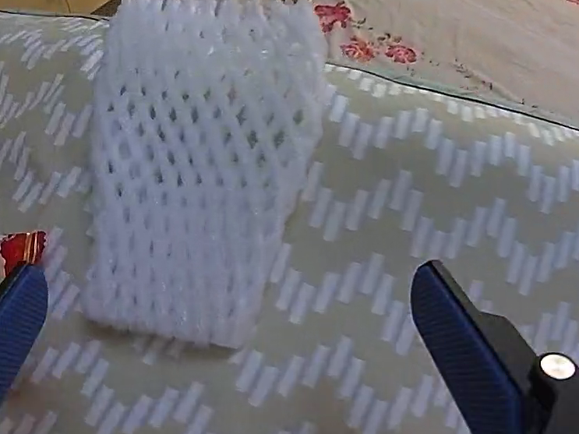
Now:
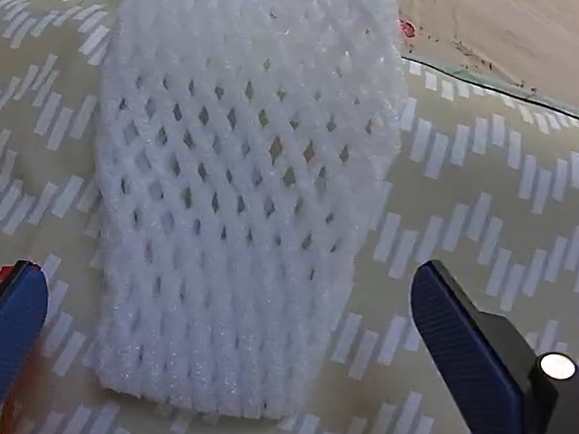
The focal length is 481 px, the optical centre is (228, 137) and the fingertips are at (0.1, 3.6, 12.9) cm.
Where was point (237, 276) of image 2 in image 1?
[193, 233]
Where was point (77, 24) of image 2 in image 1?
[80, 49]
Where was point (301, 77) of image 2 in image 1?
[247, 82]
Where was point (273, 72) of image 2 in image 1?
[228, 80]
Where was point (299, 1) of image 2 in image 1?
[245, 23]
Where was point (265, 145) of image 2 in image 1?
[218, 135]
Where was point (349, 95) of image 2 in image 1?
[282, 94]
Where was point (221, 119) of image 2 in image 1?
[186, 117]
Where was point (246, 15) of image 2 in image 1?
[204, 36]
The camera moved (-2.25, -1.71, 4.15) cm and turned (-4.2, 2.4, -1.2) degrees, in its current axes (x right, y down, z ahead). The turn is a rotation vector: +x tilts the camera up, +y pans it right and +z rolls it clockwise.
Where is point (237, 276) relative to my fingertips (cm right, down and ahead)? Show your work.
Match in image 1: (193, 233)
Lens distortion: small
Corrected for the turn = (193, 233) rotated by (4.2, -2.4, 1.2) degrees = (172, 196)
Parallax in y = 196 - 276 = -80 px
Pixels from centre = 196 - 137 = 59 px
Depth = (focal length * move down - pixels from centre * move ahead) / parallax = (481 * (-1.71) - 59 * 4.15) / (-80) = (-822.51 - 244.85) / (-80) = -1067.36 / (-80) = 13.3 cm
Right of the camera = (x - centre x) * depth / focal length = (237 - 228) * 13.3 / 481 = 0.2 cm
Down from the camera = (y - centre y) * depth / focal length = (276 - 137) * 13.3 / 481 = 3.8 cm
Offset = (right, down, depth) - fingertips = (0.2, 3.8, 13.3) - (0.1, 3.6, 12.9) = (0.1, 0.2, 0.4) cm
Would closing now pinch that exact spot? yes
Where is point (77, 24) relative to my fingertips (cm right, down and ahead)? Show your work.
Match in image 1: (80, 49)
Lens distortion: small
Corrected for the turn = (80, 49) rotated by (4.2, -2.4, 1.2) degrees = (57, 7)
Parallax in x = 57 - 77 = -20 px
Pixels from centre = 57 - 228 = -171 px
Depth = (focal length * move right - pixels from centre * move ahead) / parallax = (481 * (-2.25) - (-171) * 4.15) / (-20) = (-1082.25 - (-709.65)) / (-20) = -372.6 / (-20) = 18.6 cm
Right of the camera: about -6.1 cm
Down from the camera: about -4.6 cm
Offset = (right, down, depth) - fingertips = (-6.1, -4.6, 18.6) - (0.1, 3.6, 12.9) = (-6.2, -8.2, 5.7) cm
Would closing now pinch that exact spot? no
